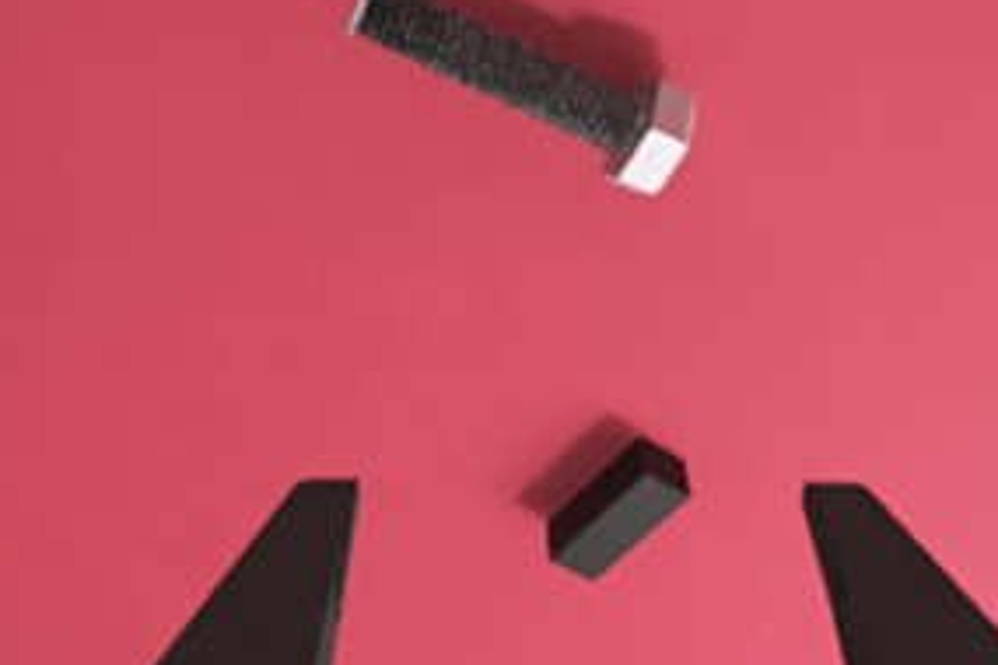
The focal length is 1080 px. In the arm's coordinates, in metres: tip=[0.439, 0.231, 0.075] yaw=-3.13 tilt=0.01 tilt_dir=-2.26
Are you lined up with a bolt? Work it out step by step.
Bolt: pixel (534, 82)
Spot straight below the gripper: (551, 93)
Gap right in the picture ≈ -0.004 m
Gap up in the picture ≈ 0.002 m
Picture right, in the arm's axes = (cos(yaw), sin(yaw)) = (cos(-3.13), sin(-3.13)) = (-1.000, -0.012)
Picture up, in the arm's axes = (-sin(yaw), cos(yaw)) = (0.012, -1.000)
Move = gap right × picture right + gap up × picture up = -0.004 × (-1.000, -0.012) + 0.002 × (0.012, -1.000) = (0.004, -0.002) m
Target = tip + move = (0.439, 0.231) + (0.004, -0.002) = (0.443, 0.229) m
Distance to move = √(0.004² + (-0.002)²) = 0.004 m
Lined up (within 0.02 m)? 0.004 < 0.02, so yes
